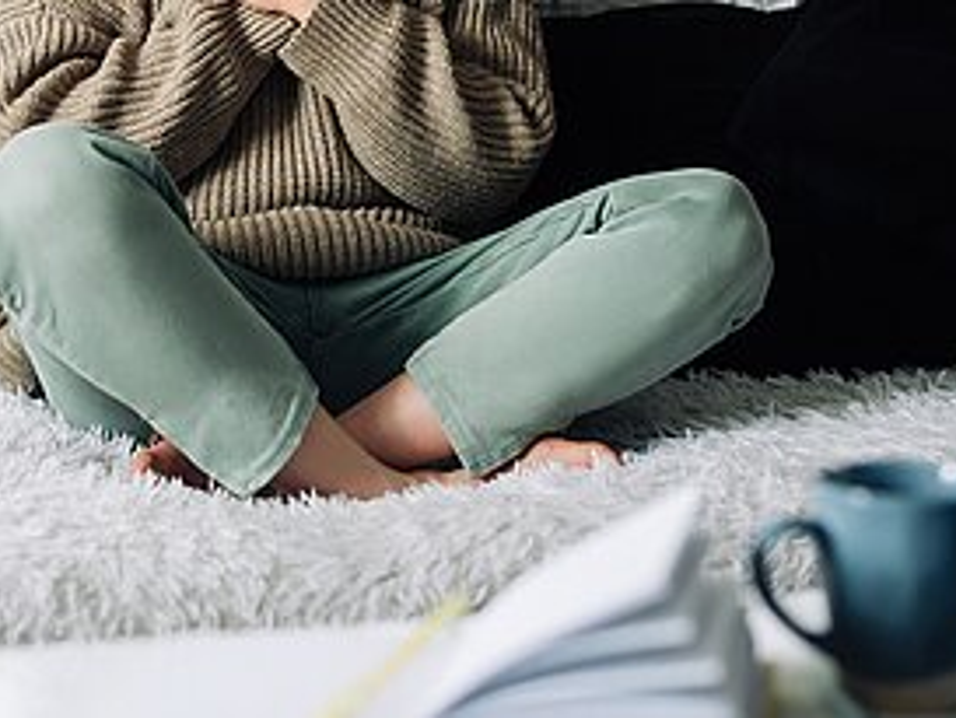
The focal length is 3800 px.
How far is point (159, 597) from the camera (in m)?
2.592
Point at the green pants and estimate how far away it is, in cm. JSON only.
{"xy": [355, 330], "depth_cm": 308.1}
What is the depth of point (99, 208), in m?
2.848
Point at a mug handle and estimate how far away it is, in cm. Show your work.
Pixel: (765, 569)
Edge pixels: (779, 520), (807, 642)
Apparent size = √((807 − 779)² + (642 − 520)²) = 125 px
True size ≈ 7.0 cm
Distance = focal length × true size / apparent size = 3800 × 7.0 / 125 = 212.8 cm
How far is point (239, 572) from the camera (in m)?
2.615
